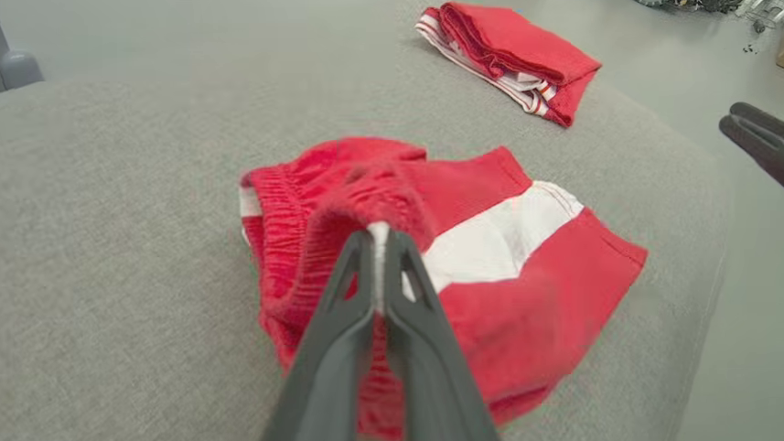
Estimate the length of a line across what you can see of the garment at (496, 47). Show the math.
Actual span ≈ 19.2 cm
Opposite edges: (427, 9), (581, 95)
Apparent span = √((581 − 427)² + (95 − 9)²) = 176 px
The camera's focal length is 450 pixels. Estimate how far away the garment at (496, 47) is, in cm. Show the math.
Depth = focal length × actual span / apparent span = 450 × 19.2 / 176 = 49.1 cm
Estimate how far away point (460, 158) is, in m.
0.360
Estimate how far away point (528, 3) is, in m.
1.910
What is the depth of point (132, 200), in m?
0.262
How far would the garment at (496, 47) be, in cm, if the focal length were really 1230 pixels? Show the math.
Depth = focal length × actual span / apparent span = 1230 × 19.2 / 176 = 134.2 cm
